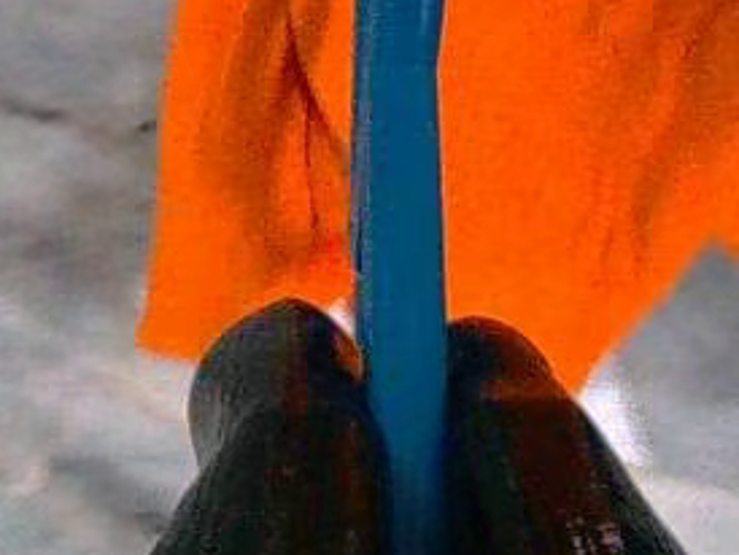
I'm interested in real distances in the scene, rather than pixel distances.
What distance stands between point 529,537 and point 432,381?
17 mm

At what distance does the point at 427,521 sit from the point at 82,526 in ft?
2.544

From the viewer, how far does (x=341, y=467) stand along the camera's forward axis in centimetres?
6.9

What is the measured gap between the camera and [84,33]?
103.9 cm

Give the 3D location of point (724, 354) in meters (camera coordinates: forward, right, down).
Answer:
(0.924, 0.294, 0.064)

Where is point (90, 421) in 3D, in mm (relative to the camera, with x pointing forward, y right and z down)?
(839, -218, 112)

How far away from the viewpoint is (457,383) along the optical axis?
8.0cm

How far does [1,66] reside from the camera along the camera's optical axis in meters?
1.011

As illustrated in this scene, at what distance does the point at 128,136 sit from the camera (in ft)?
3.218

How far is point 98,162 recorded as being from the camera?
964 mm

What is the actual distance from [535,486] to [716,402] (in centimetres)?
88.1

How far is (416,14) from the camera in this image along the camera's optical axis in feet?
0.300

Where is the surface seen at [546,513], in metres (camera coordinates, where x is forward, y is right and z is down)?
(0.066, 0.011, 0.014)

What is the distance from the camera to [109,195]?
0.946 meters

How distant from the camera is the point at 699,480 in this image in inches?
34.09
